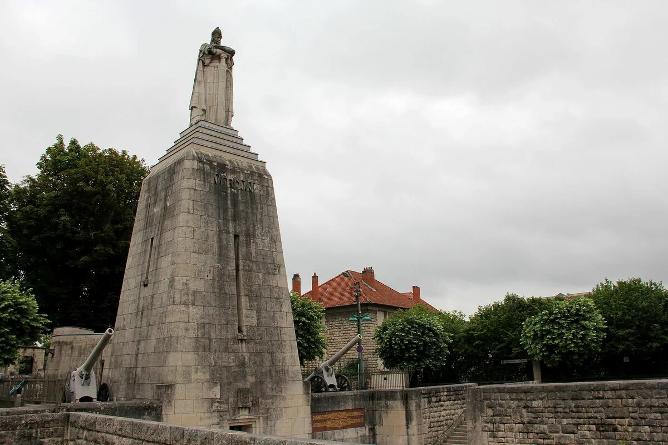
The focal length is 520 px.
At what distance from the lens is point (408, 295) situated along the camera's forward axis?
165ft

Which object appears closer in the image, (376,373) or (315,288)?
(376,373)

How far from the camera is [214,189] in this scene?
13.9m

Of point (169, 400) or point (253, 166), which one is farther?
point (253, 166)

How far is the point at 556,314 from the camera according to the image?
90.5ft

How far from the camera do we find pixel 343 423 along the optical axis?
15.6m

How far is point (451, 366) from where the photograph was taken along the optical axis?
34.5 metres

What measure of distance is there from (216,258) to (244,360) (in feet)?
8.83

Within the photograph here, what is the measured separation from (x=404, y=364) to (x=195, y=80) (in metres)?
20.4

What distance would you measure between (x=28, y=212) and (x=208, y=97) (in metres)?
15.7

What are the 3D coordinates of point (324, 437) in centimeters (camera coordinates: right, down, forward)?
(-26, 607, 1456)

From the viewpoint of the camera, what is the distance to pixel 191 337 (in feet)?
39.9

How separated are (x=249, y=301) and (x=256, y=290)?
38cm

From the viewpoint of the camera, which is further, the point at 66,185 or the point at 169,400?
the point at 66,185

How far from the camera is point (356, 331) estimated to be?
39750 millimetres

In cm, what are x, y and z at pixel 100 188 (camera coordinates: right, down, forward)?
(-1192, -175, 2634)

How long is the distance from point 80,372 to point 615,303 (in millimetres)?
27768

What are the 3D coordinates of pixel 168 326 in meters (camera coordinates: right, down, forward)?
(-3.88, 2.45, 12.09)

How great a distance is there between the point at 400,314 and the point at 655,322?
51.2 feet

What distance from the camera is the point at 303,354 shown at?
1064 inches

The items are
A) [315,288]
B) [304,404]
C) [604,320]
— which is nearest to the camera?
[304,404]

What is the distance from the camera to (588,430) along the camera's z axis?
12719 millimetres

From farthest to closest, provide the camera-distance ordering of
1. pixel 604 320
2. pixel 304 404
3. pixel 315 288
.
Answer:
1. pixel 315 288
2. pixel 604 320
3. pixel 304 404
